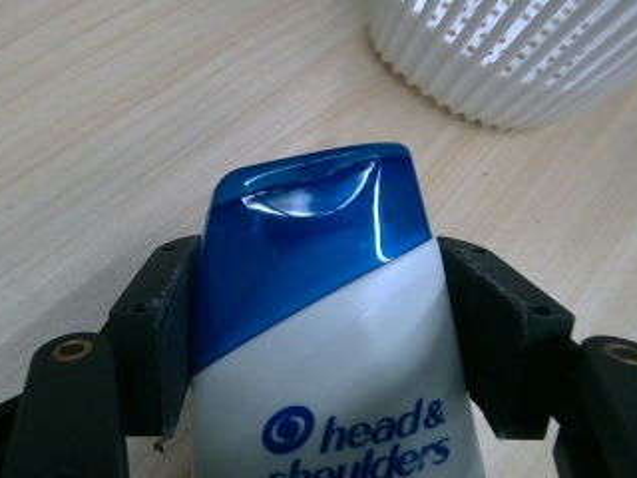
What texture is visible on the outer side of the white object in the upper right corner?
Its outer side is ribbed.
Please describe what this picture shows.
A black gripper holds a blue and white Head & Shoulders bottle above a light wood-grain surface, with a white ribbed basket nearby.
Estimate how far from the lens the basket wall at x=524, y=48 is. In centimeters, please. Number only.
15.0
Depth estimate for the bottle at x=327, y=299, please. In centimeters, please. Number only.
7.4
How far is point x=126, y=34 from where the picture was taken in centimeters? Number only.
16.6
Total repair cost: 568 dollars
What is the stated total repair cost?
568 dollars
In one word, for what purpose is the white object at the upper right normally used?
Storage
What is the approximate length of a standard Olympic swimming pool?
A standard Olympic swimming pool is 50 metres long.
